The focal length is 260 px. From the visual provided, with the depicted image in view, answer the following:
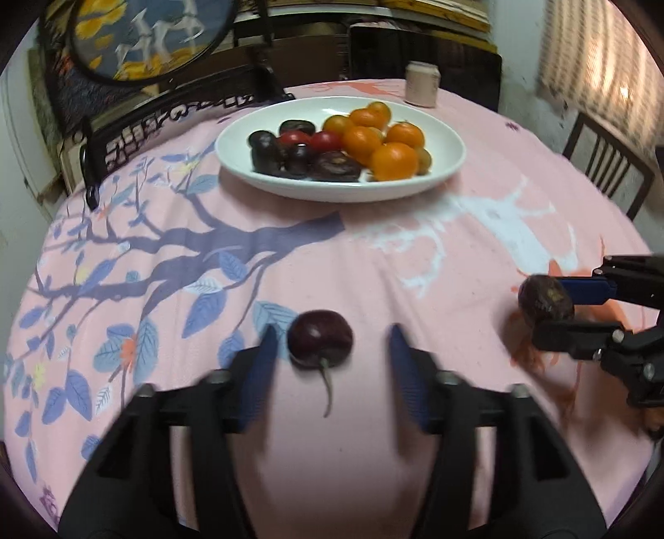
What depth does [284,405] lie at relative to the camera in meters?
0.106

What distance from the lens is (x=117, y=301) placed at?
5.60 inches

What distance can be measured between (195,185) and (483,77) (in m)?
1.595

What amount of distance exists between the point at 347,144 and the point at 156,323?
203mm

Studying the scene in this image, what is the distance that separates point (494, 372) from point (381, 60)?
280.2 centimetres

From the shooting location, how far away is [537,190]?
8.70 inches

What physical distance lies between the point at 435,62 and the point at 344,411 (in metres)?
2.283

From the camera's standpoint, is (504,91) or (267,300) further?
(504,91)

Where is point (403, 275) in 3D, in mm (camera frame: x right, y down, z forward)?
(44, 8, 154)

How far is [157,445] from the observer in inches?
1.85

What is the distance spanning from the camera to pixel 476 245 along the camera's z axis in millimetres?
170

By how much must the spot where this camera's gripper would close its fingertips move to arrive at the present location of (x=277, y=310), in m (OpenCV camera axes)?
(-0.031, -0.008, 0.009)

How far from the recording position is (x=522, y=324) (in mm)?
126

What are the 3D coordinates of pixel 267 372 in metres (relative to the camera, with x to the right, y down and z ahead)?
(-0.026, 0.044, 0.095)

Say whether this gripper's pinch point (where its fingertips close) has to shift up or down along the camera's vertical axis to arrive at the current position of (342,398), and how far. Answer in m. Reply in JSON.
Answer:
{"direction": "down", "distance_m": 0.029}

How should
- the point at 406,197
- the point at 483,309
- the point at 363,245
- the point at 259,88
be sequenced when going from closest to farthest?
the point at 483,309, the point at 363,245, the point at 406,197, the point at 259,88

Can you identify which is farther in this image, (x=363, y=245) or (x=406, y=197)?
(x=406, y=197)

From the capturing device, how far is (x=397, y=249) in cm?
16.9

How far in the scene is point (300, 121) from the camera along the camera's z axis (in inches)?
9.86

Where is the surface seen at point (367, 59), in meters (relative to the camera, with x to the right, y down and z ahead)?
(0.379, -2.199, 2.092)

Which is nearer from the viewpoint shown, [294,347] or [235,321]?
[294,347]

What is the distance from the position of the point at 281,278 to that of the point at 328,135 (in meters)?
0.142

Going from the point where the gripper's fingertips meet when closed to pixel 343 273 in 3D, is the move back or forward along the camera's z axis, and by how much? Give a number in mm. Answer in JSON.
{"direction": "forward", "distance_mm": 26}

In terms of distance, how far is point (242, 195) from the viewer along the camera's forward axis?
20.8 centimetres

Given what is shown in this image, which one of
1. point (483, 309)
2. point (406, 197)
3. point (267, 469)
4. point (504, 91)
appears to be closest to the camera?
point (267, 469)

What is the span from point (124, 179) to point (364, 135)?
13.47 inches

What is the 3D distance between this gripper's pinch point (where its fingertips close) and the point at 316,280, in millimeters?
35
